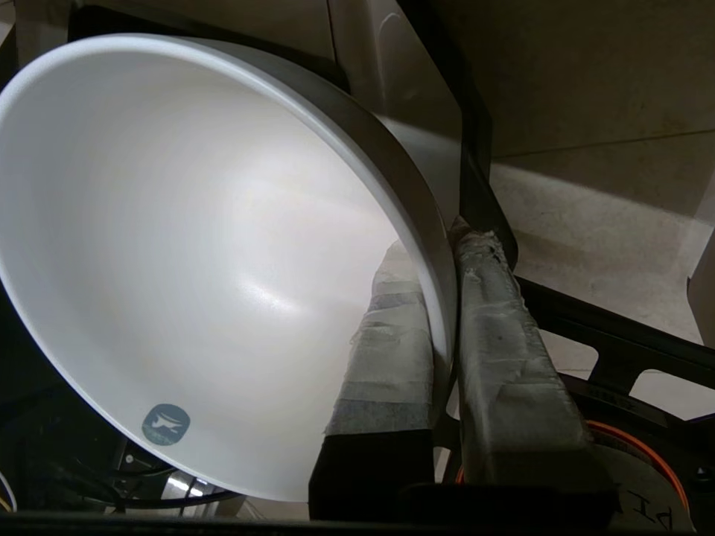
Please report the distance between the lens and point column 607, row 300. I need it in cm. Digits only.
62.9
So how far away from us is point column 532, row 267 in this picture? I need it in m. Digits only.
0.652
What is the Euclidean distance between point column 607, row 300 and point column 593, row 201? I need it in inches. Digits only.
5.8
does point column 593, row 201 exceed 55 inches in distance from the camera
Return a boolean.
False
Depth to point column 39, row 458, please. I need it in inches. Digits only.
25.9
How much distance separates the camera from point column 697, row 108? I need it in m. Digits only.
0.490
